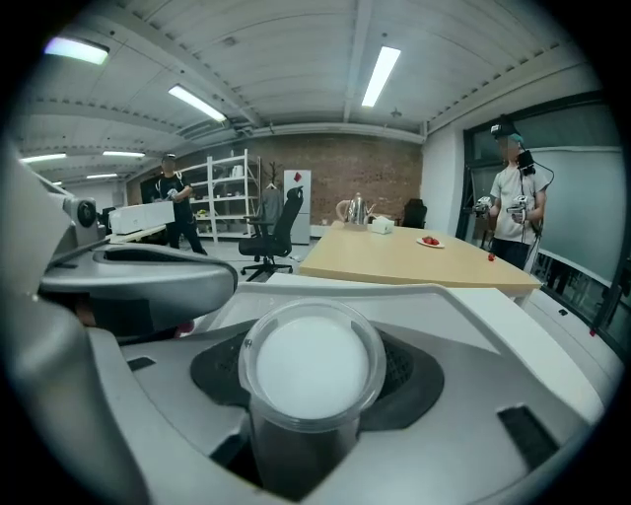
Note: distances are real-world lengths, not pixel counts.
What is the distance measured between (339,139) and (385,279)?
3486 millimetres

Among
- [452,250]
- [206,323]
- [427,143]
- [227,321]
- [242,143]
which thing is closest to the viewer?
[206,323]

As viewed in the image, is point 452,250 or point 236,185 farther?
point 236,185

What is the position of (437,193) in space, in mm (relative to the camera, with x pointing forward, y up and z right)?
(2314, 1063, 2356)

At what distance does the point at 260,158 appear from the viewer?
10.081 ft

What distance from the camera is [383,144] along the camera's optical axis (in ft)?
8.913

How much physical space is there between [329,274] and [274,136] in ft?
12.379

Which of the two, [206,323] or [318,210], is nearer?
[206,323]

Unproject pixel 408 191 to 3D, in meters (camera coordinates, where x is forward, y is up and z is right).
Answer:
(2.930, 1.286, 2.104)

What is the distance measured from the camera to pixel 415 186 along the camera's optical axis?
2.871 m

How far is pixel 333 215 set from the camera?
331.1cm

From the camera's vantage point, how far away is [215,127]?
2295 mm

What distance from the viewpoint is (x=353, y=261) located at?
0.434m

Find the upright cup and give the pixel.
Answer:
(310,357)

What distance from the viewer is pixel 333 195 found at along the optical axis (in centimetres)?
318.8

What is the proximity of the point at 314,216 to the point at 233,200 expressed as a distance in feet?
6.888

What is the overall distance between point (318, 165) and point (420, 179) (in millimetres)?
2341

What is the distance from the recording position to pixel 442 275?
13.55 inches
